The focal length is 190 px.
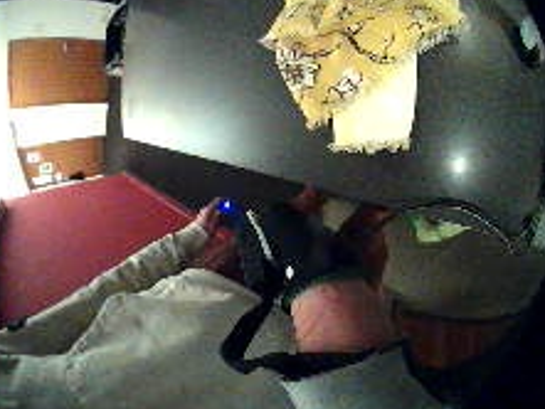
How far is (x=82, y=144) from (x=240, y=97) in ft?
12.466

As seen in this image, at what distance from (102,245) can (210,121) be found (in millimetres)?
1520

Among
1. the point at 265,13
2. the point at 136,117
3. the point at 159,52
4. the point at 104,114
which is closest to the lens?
the point at 265,13

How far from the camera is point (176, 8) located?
0.272 metres

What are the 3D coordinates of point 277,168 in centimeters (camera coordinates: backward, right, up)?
(-31.9, 0.9, 6.0)

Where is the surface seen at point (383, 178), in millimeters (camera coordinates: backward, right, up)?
(-246, 153, 30)

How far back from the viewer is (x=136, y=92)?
0.445 m

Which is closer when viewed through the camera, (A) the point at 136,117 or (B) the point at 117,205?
(A) the point at 136,117

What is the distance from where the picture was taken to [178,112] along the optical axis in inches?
15.10

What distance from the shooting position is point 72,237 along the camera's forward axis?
41.56 inches

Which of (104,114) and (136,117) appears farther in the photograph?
(104,114)

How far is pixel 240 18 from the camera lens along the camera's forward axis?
0.236 meters

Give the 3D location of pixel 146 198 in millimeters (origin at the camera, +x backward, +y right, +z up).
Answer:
(-1809, -1353, 19)

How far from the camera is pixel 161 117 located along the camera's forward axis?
421mm

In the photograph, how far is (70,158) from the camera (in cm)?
210.2

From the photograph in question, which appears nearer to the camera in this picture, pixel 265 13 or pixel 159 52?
pixel 265 13

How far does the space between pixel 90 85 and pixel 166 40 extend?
3.182 meters

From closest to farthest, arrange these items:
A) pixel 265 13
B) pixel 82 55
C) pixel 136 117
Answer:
1. pixel 265 13
2. pixel 136 117
3. pixel 82 55

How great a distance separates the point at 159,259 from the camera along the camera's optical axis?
16.97 inches

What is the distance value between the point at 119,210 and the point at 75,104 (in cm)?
220.7

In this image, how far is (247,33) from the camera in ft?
0.801

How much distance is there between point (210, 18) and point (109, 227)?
177.5 centimetres

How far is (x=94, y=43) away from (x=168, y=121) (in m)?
3.201
